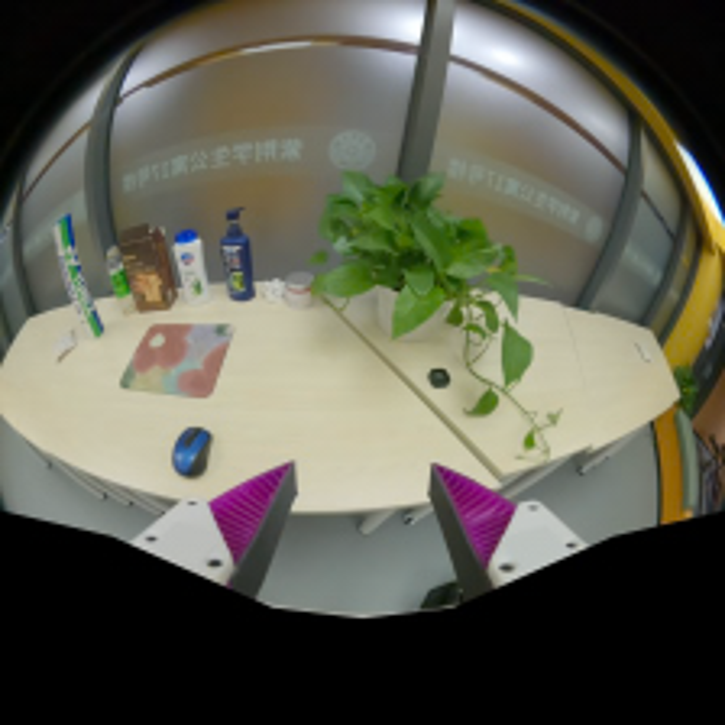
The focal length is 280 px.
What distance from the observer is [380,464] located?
43.5cm

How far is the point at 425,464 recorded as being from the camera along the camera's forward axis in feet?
1.457

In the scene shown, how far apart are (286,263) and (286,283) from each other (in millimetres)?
223

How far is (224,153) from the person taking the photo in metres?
0.527

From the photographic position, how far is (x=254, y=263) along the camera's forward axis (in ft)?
2.626

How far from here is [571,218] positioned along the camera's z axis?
0.742 m

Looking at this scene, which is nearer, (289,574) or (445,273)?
(445,273)

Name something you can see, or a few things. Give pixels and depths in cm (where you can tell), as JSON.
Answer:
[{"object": "pale table", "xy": [325, 390], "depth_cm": 52.5}, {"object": "blue mouse", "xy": [192, 451], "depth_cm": 36.1}, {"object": "potted plant", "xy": [428, 254]}, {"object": "mousepad", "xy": [179, 357], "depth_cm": 52.0}]

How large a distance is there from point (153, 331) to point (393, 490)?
652mm

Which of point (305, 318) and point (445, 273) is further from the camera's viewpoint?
point (305, 318)

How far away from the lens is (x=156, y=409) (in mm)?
431

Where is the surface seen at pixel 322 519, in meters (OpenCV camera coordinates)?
(-0.165, 0.636, 1.008)

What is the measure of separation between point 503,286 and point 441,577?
3.614ft

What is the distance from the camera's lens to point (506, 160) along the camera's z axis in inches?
23.77

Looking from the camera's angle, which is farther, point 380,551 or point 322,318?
point 380,551

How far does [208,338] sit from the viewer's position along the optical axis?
1.868 feet

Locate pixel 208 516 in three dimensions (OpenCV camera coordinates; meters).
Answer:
(-0.059, 0.060, 0.085)

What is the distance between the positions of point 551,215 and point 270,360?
103.2 centimetres
